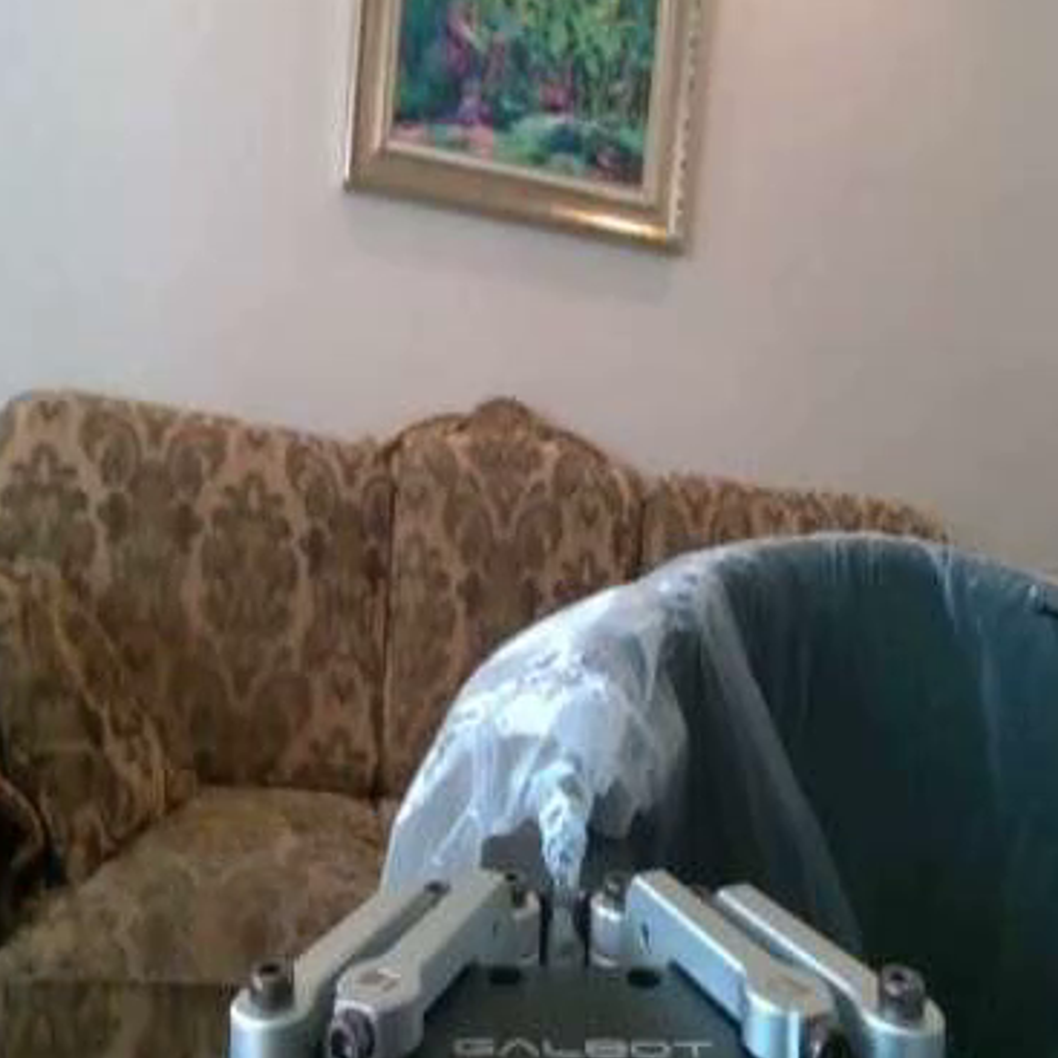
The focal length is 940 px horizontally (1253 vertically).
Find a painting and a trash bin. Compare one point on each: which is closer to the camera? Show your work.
Painting: pixel (529, 12), depth ≈ 216.7 cm
Trash bin: pixel (1007, 782), depth ≈ 25.5 cm
Compare the depths: 25.5 < 216.7
Answer: trash bin
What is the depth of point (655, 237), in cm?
226.1
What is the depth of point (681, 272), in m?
2.299
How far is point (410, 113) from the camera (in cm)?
212.6
